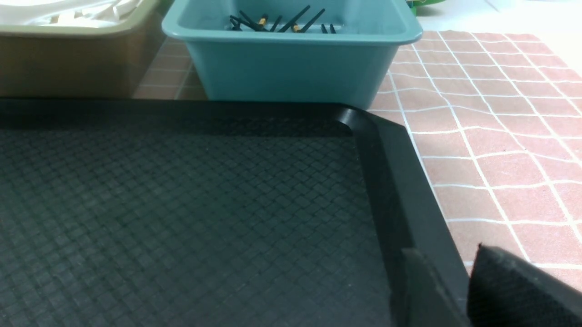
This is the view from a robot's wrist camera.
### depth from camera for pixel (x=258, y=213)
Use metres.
Approximately 0.301 m

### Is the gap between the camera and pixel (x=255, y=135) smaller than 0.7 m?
Yes

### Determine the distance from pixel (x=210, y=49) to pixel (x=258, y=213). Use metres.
Approximately 0.151 m

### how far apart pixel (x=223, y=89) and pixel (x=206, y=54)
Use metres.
Approximately 0.044 m

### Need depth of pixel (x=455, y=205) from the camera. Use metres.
Approximately 0.328 m

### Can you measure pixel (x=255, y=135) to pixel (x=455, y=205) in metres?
Approximately 0.180 m

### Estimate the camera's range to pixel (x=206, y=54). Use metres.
Approximately 0.358 m

